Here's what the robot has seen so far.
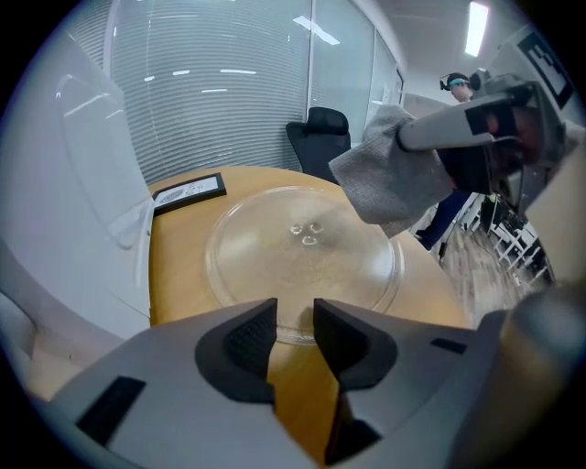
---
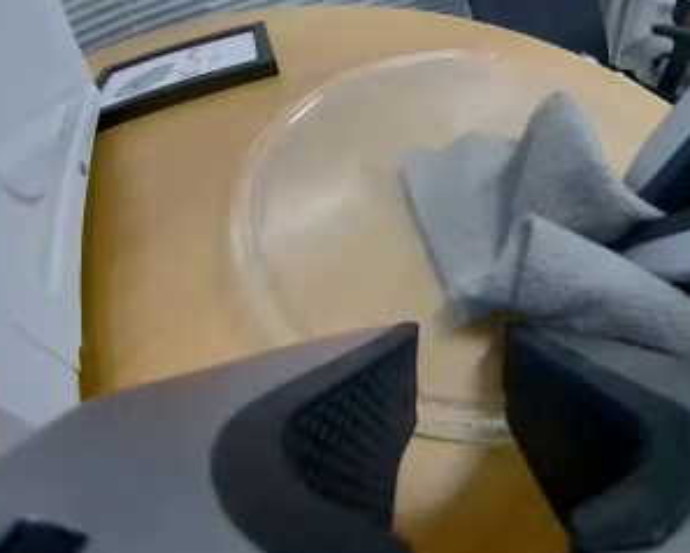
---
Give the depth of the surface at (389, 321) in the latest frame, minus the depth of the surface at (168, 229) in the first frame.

-55mm

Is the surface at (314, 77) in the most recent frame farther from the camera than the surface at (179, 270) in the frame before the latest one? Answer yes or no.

Yes

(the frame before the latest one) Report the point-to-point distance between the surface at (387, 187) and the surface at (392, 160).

25mm

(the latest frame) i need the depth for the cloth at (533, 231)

87mm

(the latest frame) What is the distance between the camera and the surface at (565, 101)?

95mm

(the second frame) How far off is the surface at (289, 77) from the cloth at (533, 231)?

268mm

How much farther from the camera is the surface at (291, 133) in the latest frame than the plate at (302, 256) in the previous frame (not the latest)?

46mm

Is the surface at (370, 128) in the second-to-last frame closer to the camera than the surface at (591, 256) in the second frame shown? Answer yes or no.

No

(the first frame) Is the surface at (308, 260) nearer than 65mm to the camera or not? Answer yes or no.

No

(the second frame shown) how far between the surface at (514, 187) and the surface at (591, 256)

49mm

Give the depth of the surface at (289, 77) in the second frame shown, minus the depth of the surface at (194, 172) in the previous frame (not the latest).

-154mm

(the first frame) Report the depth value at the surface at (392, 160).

100mm

